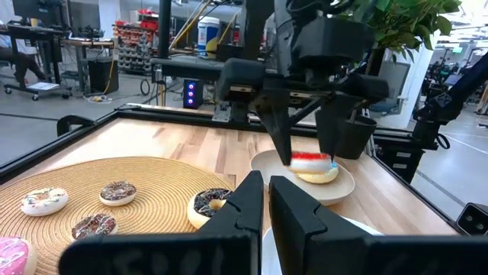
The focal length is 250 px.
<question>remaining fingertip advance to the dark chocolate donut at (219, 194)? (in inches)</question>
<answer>I'd say 8.8in.</answer>
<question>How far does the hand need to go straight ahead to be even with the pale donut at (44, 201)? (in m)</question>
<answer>0.190m ahead.</answer>
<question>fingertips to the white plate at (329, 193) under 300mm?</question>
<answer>No</answer>
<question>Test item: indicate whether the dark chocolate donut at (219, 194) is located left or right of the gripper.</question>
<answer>I'm going with left.</answer>
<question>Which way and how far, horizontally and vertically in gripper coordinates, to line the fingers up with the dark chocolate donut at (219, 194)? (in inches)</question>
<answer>The gripper should go 2.0in left and 5.8in down.</answer>
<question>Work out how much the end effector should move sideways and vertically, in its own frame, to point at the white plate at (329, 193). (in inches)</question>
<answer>It's 5.8in right and 7.8in down in the gripper's frame.</answer>
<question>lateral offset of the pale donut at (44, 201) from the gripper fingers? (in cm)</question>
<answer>About 28.9cm left, I think.</answer>
